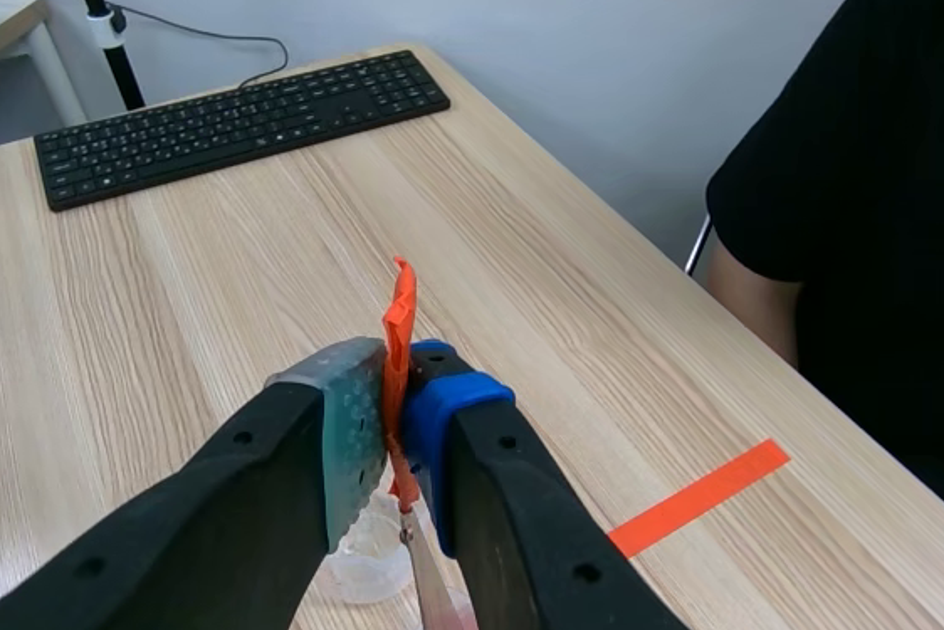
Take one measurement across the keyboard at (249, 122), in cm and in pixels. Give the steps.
Actual span ≈ 42.0 cm
Opposite edges: (42, 174), (432, 77)
Apparent span = √((432 − 42)² + (174 − 77)²) = 402 px
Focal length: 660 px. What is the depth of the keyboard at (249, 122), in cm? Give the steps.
Depth = focal length × actual span ÷ apparent span = 660 × 42.0 ÷ 402 = 69.0 cm
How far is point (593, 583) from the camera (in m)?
0.065
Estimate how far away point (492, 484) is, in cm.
8.1
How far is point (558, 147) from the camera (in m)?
0.909
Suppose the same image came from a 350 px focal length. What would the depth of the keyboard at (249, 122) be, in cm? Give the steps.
Depth = focal length × actual span ÷ apparent span = 350 × 42.0 ÷ 402 = 36.6 cm
